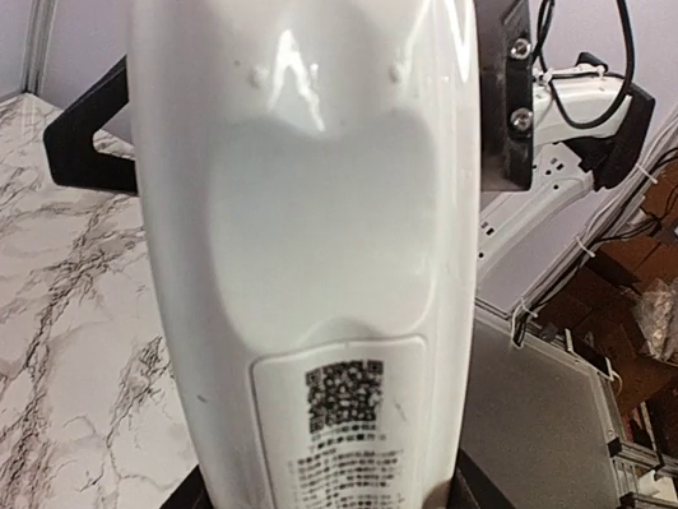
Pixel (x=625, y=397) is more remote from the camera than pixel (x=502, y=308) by 100.3 centimetres.
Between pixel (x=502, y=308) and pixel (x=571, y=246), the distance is 16.8 centimetres.
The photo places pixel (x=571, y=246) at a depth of 64.4 centimetres.
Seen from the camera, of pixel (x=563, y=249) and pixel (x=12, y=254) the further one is pixel (x=563, y=249).
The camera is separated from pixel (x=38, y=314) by 36.1 centimetres.
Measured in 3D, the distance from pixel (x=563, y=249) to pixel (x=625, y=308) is 148.5 centimetres.
